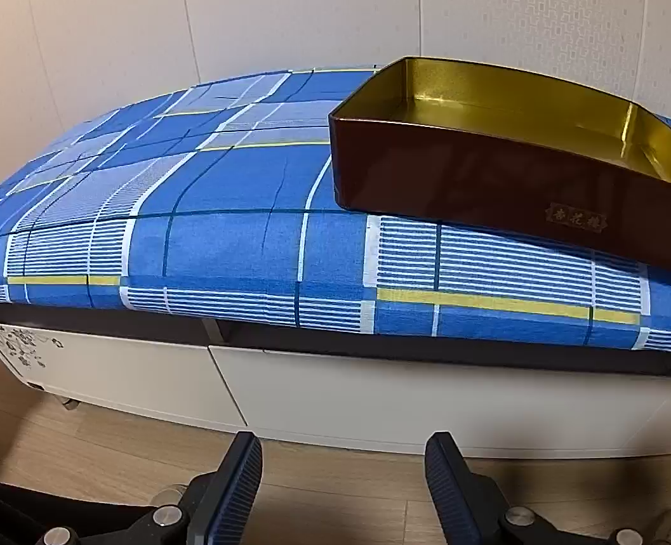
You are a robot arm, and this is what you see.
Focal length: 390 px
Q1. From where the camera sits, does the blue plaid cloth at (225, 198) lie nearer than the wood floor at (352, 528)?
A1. yes

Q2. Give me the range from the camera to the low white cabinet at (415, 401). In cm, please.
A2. roughly 37.8 cm

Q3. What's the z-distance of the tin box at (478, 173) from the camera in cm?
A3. roughly 19.2 cm

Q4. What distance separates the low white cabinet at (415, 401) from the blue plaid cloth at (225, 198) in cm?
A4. roughly 26.9 cm

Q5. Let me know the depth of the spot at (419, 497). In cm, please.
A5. roughly 47.8 cm

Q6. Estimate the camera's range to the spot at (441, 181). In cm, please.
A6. roughly 20.2 cm

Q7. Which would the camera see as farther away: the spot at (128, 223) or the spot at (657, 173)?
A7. the spot at (657, 173)

